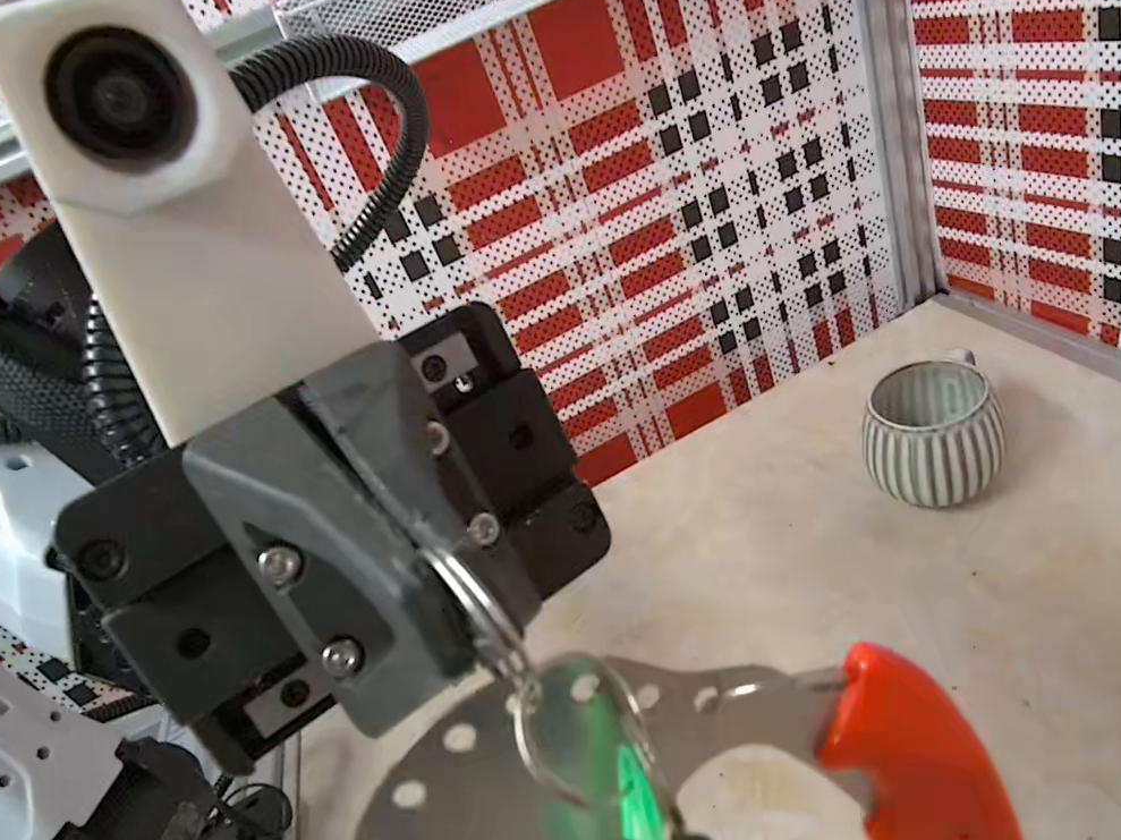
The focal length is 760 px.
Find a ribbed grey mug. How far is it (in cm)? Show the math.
Pixel: (942, 441)
Opposite edges: (911, 364), (954, 505)
Size in pixels = √((954 − 911)² + (505 − 364)²) = 147 px
Physical size ≈ 10.8 cm
Distance = focal length × physical size / size in pixels = 760 × 10.8 / 147 = 55.8 cm
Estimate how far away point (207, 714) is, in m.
0.159
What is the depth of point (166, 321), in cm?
14.6
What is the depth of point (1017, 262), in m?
0.743
